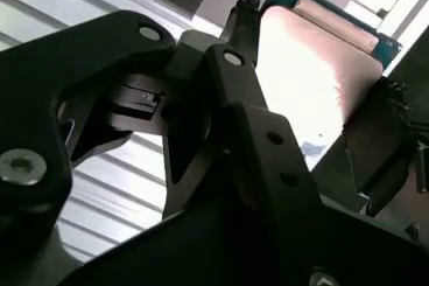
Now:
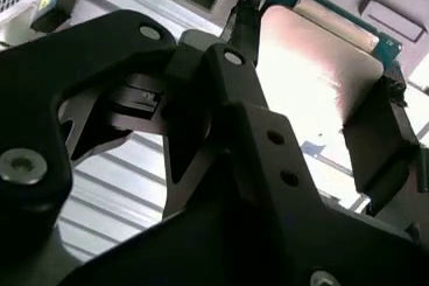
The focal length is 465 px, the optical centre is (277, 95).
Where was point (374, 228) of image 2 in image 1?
on the gripper
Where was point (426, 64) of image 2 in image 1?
hidden
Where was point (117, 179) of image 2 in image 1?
hidden
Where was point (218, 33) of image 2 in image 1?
out of view
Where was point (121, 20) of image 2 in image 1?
on the gripper
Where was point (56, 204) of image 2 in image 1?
on the gripper
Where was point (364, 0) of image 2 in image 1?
out of view
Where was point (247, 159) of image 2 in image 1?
on the gripper
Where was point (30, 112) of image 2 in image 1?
on the gripper
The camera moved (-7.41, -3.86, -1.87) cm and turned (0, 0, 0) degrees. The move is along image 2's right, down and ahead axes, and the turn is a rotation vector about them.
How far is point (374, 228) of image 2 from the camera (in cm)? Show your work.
Match in image 1: it moves with the camera, so can't triangulate
Depth ≈ 8.6 cm
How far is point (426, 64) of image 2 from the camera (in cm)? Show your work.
Match in image 1: hidden, so can't triangulate
Depth ≈ 42.1 cm
